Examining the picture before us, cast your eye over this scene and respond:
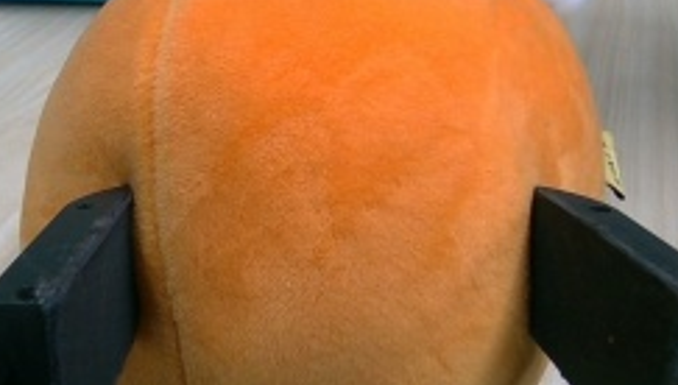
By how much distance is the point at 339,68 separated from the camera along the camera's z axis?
0.08 meters

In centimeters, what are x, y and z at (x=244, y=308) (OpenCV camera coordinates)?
(-1.2, 1.5, 7.6)

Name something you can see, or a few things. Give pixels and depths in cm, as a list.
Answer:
- ball (316, 199): 7.8 cm

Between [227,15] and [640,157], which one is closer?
[227,15]

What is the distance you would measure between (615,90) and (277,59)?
0.24m

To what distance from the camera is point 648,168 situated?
0.25m

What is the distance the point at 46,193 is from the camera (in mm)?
93

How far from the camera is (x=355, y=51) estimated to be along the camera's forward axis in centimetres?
8.5

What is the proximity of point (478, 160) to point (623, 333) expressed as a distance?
28 mm

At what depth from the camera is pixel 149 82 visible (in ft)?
0.27

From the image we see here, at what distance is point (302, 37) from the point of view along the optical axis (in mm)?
85

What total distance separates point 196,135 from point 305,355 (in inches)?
1.25

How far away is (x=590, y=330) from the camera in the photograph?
7.9cm

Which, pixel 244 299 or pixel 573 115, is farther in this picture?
pixel 573 115

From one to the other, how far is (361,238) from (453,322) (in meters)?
0.02

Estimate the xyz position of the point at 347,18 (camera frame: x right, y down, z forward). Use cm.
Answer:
(0.1, -2.5, 8.7)

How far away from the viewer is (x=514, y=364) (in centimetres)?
9.0
